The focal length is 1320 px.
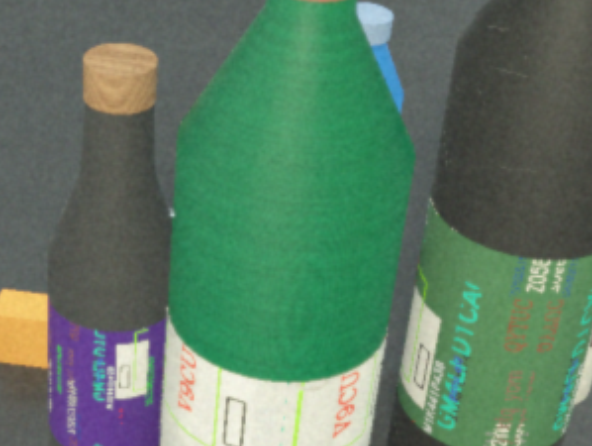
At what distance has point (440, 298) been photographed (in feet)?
1.997

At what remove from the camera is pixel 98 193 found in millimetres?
547

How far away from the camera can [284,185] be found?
0.446 m

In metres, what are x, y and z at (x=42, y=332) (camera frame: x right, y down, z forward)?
(-0.137, 0.059, 0.707)

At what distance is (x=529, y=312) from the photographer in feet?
1.934

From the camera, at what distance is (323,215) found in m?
0.450

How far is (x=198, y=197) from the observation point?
0.463 meters

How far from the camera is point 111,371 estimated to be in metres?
0.580

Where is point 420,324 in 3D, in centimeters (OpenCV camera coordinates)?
(5.9, 4.8, 62.9)

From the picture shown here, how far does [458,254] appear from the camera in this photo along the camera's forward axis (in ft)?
1.937

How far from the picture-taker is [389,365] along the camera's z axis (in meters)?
0.751
